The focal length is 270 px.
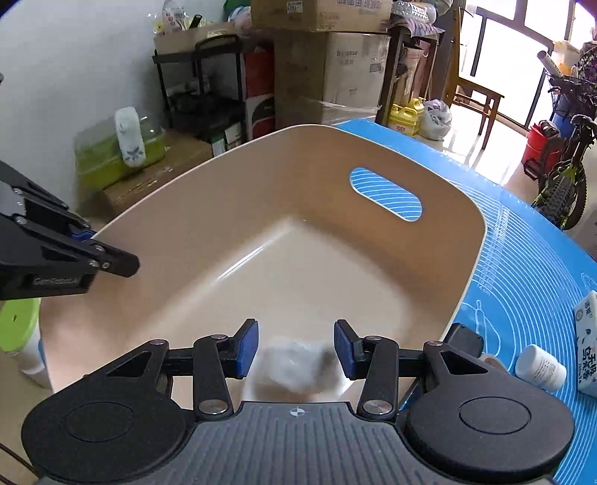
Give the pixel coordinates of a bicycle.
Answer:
(563, 187)

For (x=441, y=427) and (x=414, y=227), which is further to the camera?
(x=414, y=227)

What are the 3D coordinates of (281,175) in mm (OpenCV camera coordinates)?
(-14, -92, 284)

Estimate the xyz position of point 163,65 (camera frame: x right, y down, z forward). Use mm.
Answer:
(-537, -809, 833)

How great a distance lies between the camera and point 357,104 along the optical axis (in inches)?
38.04

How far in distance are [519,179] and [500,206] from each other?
1.57 meters

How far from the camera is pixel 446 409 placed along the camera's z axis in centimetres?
5.1

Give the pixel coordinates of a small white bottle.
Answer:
(541, 368)

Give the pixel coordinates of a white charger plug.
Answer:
(297,364)

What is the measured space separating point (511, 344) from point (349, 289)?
0.20 metres

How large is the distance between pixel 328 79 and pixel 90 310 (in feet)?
3.03

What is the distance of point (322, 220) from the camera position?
1.068ft

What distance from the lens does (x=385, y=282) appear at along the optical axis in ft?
0.94

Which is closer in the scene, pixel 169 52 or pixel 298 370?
pixel 298 370

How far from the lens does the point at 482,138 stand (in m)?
1.66

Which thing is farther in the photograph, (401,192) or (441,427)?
(401,192)

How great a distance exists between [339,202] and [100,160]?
2.810ft

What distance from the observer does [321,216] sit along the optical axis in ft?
1.06

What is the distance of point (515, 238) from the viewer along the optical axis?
339 mm

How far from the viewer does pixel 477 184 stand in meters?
0.42
